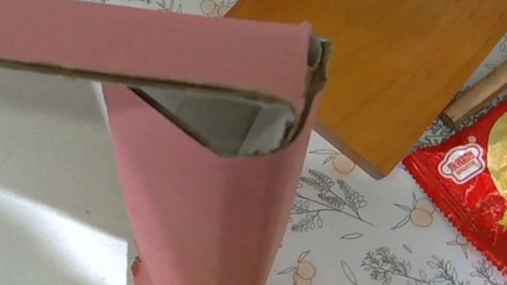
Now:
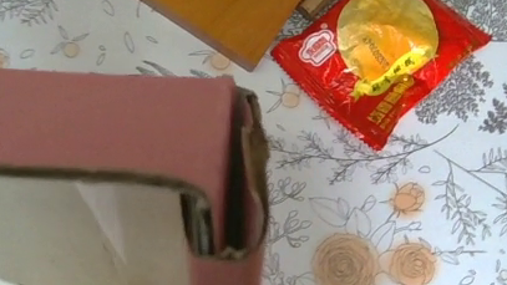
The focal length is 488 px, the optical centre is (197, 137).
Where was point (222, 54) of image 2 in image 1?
[346, 156]
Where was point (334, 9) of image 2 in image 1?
[485, 120]
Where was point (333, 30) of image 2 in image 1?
[483, 145]
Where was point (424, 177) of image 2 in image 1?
out of view
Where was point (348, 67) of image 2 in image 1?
[497, 190]
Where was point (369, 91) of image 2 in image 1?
out of view
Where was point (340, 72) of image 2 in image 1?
[487, 194]
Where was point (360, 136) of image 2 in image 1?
out of view
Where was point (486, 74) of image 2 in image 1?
out of view
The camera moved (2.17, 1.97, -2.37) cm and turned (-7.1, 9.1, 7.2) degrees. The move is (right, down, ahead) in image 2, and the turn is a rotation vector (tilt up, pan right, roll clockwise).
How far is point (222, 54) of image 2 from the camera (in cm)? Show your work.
In image 1: (346, 156)
Lens distortion: small
With the camera's turn undone = (346, 156) rotated by (7.1, -9.1, -7.2) degrees = (263, 82)
Shift in x = 263 - 222 = 41 px
Pixels from centre = 263 - 197 = 66 px
Depth = (focal length · move right - pixels from centre · move ahead) / shift = (488 · 2.17 - 66 · (-2.37)) / 41 = (1058.96 - (-156.42)) / 41 = 1215.38 / 41 = 29.6 cm
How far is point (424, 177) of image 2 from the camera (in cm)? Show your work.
In image 1: out of view, so can't triangulate
Depth ≈ 29.3 cm
